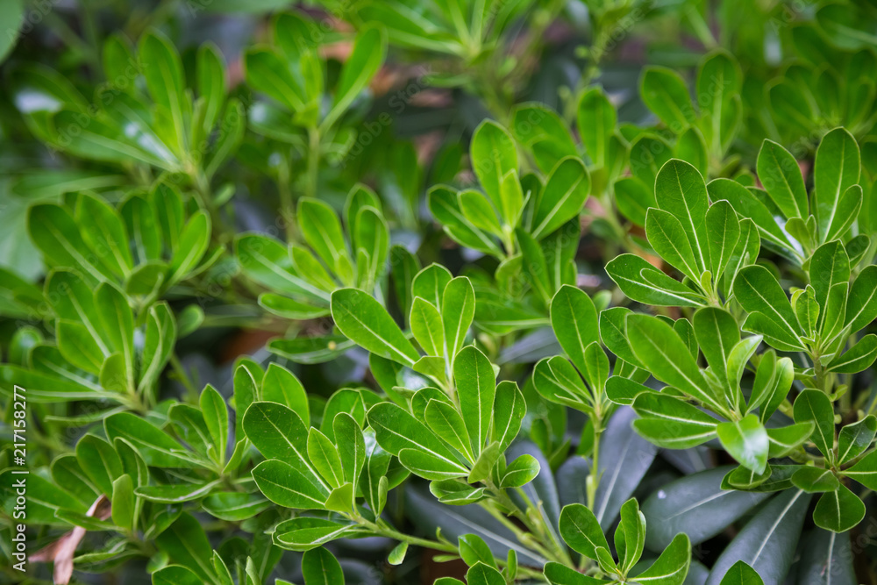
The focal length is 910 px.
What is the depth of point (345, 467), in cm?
35.4
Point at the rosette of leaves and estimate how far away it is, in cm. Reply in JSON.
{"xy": [140, 111], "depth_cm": 50.4}
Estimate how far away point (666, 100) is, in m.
0.457
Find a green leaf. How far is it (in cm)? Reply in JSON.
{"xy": [695, 508], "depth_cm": 37.2}
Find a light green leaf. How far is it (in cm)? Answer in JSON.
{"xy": [833, 175], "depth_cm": 37.2}
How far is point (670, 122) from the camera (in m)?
0.456
